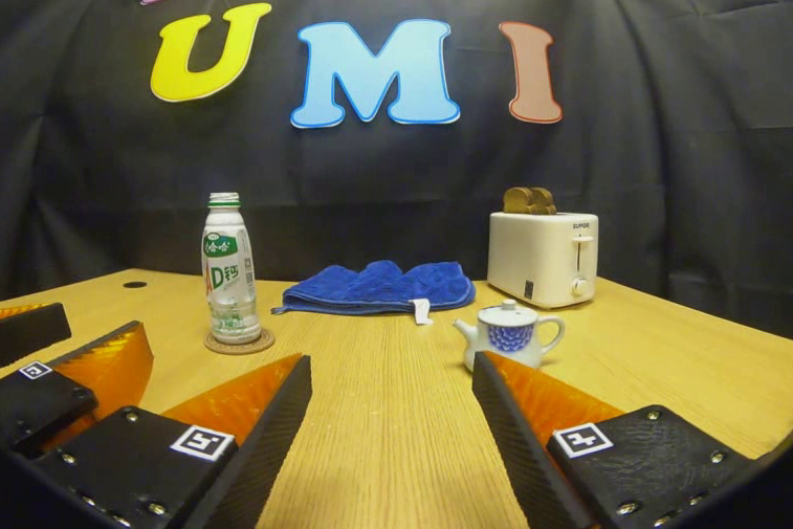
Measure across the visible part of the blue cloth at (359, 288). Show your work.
Actual size ≈ 31.4 cm
Endpoints: (284, 293), (470, 281)
Size in the image = √((470 - 284)² + (293 - 281)²) = 186 px
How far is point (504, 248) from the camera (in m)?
0.586
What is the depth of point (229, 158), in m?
0.665
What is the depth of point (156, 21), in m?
0.616
